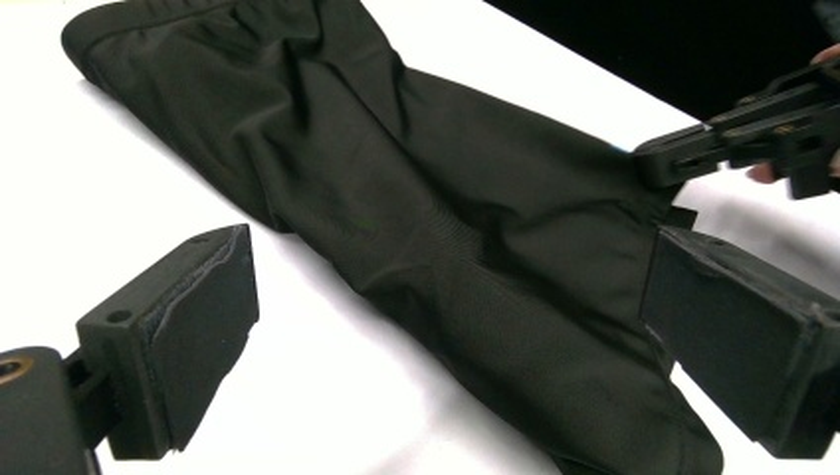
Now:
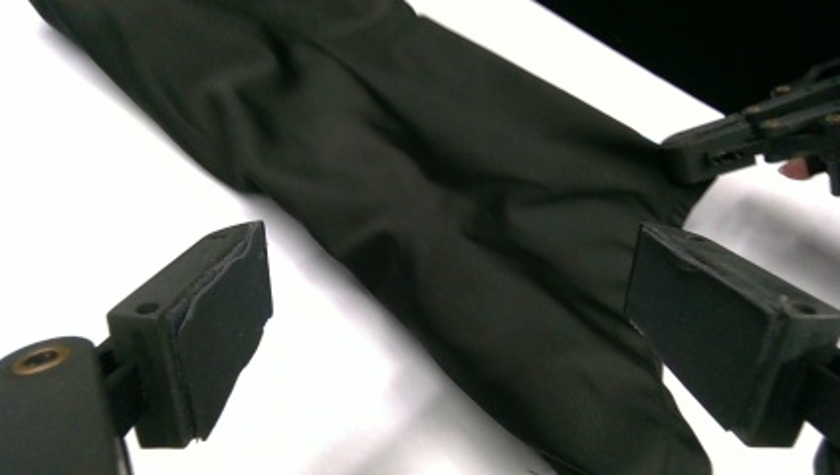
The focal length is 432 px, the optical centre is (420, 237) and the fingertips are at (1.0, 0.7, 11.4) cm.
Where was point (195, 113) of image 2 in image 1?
[227, 156]
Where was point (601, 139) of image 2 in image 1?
[578, 154]
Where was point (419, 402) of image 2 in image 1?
[433, 410]
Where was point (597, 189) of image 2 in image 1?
[581, 200]
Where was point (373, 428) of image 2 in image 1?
[384, 438]
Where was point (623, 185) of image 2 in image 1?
[603, 194]
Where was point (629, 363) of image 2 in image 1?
[638, 367]
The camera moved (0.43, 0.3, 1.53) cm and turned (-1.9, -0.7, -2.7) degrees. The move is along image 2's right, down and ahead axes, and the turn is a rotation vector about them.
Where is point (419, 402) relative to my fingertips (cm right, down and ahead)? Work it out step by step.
Same point in image 1: (433, 410)
Lens distortion: small
With the camera's turn undone = (433, 410) rotated by (1.9, 0.7, 2.7) degrees = (430, 394)
Disparity in x = 430 - 419 = 11 px
Pixels from centre = 430 - 420 = 10 px
Depth = (focal length · move right - pixels from centre · move ahead) / disparity = (432 · 0.43 - 10 · 1.53) / 11 = (185.76 - 15.3) / 11 = 170.46 / 11 = 15.5 cm
Right of the camera = (x - centre x) · depth / focal length = (419 - 420) · 15.5 / 432 = 0.0 cm
Down from the camera = (y - centre y) · depth / focal length = (402 - 237) · 15.5 / 432 = 5.9 cm
From the fingertips = (right, down, depth) - fingertips = (0.0, 5.9, 15.5) - (1.0, 0.7, 11.4) = (-1.0, 5.2, 4.1) cm
Between the fingers? no
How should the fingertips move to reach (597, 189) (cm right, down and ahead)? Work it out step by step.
Same point in image 1: (581, 200)
Lens distortion: small
With the camera's turn undone = (581, 200) rotated by (1.9, 0.7, 2.7) degrees = (589, 193)
Disparity in x = 589 - 597 = -8 px, too small to triangulate
Estimated depth ≈ 24.2 cm
Right of the camera = (x - centre x) · depth / focal length = (597 - 420) · 24.2 / 432 = 9.9 cm
Down from the camera = (y - centre y) · depth / focal length = (189 - 237) · 24.2 / 432 = -2.7 cm
From the fingertips = (right, down, depth) - fingertips = (9.9, -2.7, 24.2) - (1.0, 0.7, 11.4) = (8.9, -3.4, 12.8) cm
Between the fingers? no
